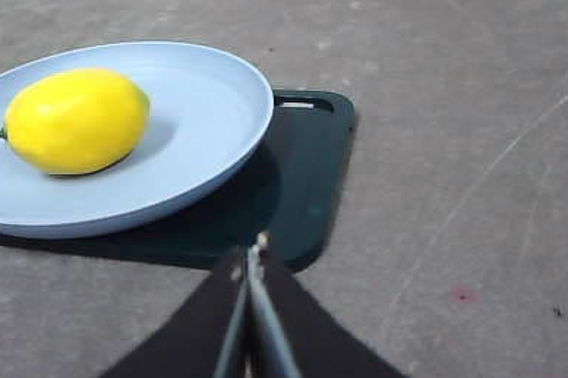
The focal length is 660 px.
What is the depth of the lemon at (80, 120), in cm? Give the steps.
Real size ≈ 7.3 cm
Edges: (5, 120), (145, 120)
Size in pixels = 145 − 5 = 140 px
Distance = focal length × real size ÷ size in pixels = 660 × 7.3 ÷ 140 = 34.4 cm
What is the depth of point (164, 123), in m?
0.404
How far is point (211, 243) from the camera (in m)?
0.318
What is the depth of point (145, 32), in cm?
55.9
